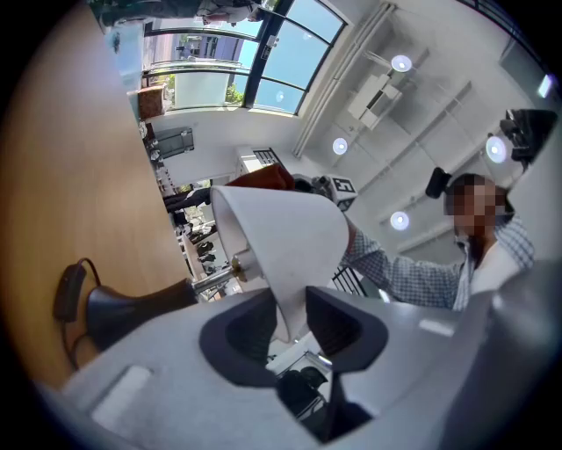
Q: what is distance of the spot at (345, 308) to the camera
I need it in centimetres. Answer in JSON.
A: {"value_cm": 7}
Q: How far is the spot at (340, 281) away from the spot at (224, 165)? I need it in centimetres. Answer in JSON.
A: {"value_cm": 463}
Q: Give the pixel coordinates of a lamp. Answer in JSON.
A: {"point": [264, 238]}
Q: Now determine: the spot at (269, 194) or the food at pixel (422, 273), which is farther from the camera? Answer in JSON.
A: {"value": null}
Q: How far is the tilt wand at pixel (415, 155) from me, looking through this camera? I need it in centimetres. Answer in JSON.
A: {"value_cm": null}
